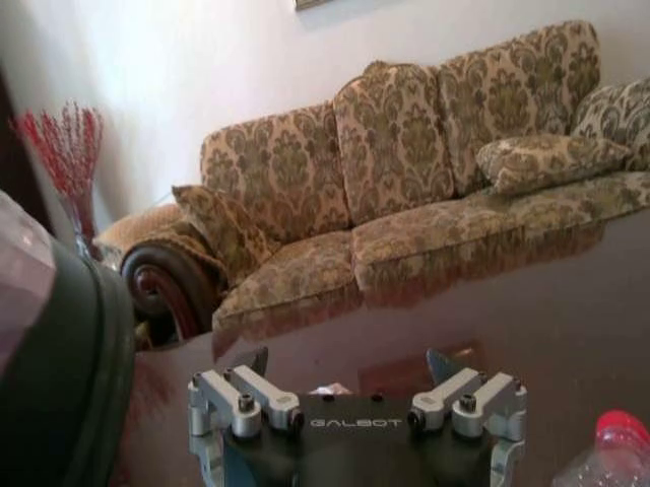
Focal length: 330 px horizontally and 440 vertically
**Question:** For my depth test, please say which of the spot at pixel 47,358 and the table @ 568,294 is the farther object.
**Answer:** The table @ 568,294

